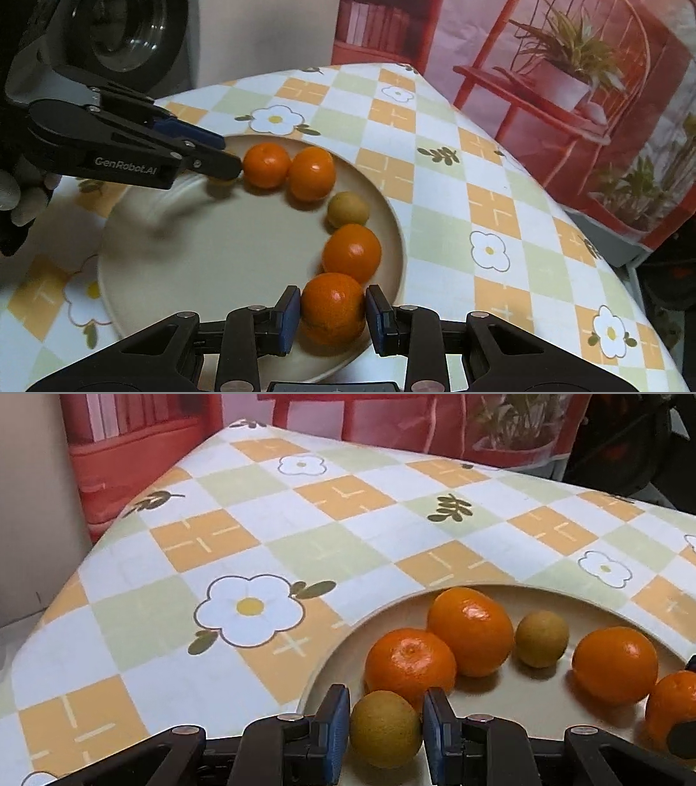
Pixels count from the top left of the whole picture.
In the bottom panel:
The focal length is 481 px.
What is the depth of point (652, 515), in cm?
37.0
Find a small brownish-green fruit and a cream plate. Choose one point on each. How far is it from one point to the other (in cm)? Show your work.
Small brownish-green fruit: at (385, 729), depth ≈ 13.6 cm
Cream plate: at (342, 657), depth ≈ 17.7 cm
Difference in the image plane ≈ 2.2 cm
Depth difference = 17.7 - 13.6 = 4.1 cm
Total distance = sqrt(difference in the image plane^2 + depth difference^2) = sqrt(2.2^2 + 4.1^2) = 4.7 cm
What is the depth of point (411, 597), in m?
0.204
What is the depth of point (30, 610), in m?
0.764
